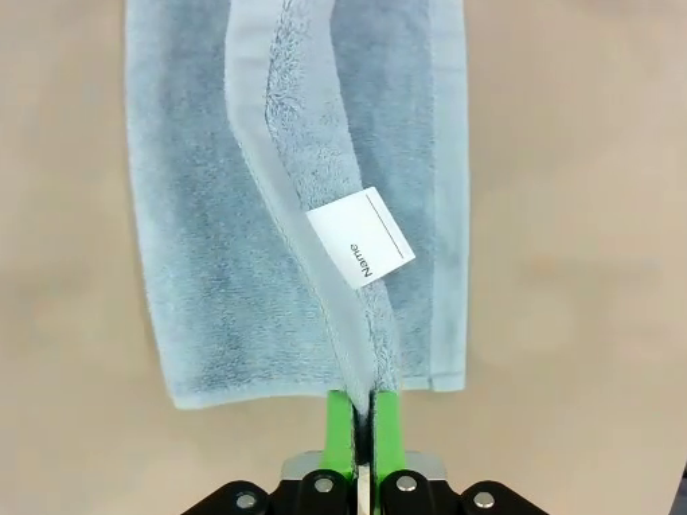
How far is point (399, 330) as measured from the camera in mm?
242

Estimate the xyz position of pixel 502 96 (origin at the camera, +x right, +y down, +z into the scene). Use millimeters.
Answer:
(79, -82, 227)

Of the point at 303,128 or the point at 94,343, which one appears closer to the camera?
the point at 303,128

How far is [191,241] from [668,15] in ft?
0.993

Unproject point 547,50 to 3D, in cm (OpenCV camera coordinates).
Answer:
(10.5, -11.0, 22.4)

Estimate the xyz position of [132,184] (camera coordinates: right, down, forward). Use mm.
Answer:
(-109, -38, 235)

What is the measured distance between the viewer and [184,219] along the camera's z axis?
23.6cm

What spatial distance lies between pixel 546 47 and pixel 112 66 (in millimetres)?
228

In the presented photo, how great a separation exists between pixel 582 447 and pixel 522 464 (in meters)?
0.040

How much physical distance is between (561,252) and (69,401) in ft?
0.960

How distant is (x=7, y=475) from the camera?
0.260 meters

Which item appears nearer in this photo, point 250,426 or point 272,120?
point 272,120

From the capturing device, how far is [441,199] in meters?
0.234

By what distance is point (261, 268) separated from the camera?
23.9 centimetres

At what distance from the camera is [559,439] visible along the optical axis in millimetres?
251

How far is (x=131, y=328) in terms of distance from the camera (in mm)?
245

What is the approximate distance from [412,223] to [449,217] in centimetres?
1.9

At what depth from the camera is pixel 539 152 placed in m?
0.231

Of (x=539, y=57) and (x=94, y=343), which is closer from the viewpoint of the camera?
(x=539, y=57)

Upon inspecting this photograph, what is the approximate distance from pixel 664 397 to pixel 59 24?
1.396 feet

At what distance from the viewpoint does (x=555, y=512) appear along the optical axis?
0.259m
